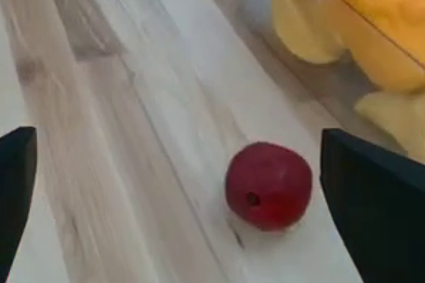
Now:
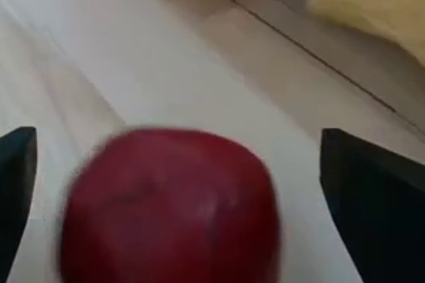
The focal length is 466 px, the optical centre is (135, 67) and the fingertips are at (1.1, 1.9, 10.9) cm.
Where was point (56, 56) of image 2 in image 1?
[219, 103]
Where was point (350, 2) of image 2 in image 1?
[374, 112]
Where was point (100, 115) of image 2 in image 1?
[238, 138]
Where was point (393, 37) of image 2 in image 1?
[391, 133]
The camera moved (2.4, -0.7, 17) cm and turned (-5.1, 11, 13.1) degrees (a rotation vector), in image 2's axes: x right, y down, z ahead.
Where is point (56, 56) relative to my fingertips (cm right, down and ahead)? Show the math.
In image 1: (219, 103)
Lens distortion: small
Without the rotation = (219, 103) rotated by (5.1, -11, -13.1) degrees = (130, 52)
Disparity in x = 130 - 56 = 74 px
Pixels from centre = 130 - 135 = -5 px
Depth = (focal length * move right - pixels from centre * move ahead) / disparity = (466 * 2.4 - (-5) * 17) / 74 = (1118.4 - (-85)) / 74 = 1203.4 / 74 = 16.3 cm
Right of the camera = (x - centre x) * depth / focal length = (56 - 135) * 16.3 / 466 = -2.8 cm
Down from the camera = (y - centre y) * depth / focal length = (56 - 67) * 16.3 / 466 = -0.4 cm
From the fingertips = (right, down, depth) - fingertips = (-2.8, -0.4, 16.3) - (1.1, 1.9, 10.9) = (-3.9, -2.3, 5.4) cm
If I closed now, would that point be between the fingertips? no
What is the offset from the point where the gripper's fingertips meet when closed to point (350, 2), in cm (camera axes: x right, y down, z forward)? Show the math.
In image 1: (374, 112)
Lens distortion: small
Without the rotation = (374, 112) rotated by (5.1, -11, -13.1) degrees = (270, 27)
Disparity in x = 270 - 350 = -80 px
Pixels from centre = 270 - 135 = 135 px
Depth = (focal length * move right - pixels from centre * move ahead) / disparity = (466 * 2.4 - 135 * 17) / (-80) = (1118.4 - 2295) / (-80) = -1176.6 / (-80) = 14.7 cm
Right of the camera = (x - centre x) * depth / focal length = (350 - 135) * 14.7 / 466 = 6.8 cm
Down from the camera = (y - centre y) * depth / focal length = (2 - 67) * 14.7 / 466 = -2.1 cm
From the fingertips = (right, down, depth) - fingertips = (6.8, -2.1, 14.7) - (1.1, 1.9, 10.9) = (5.7, -4.0, 3.8) cm
If I closed now, would that point be between the fingertips? no
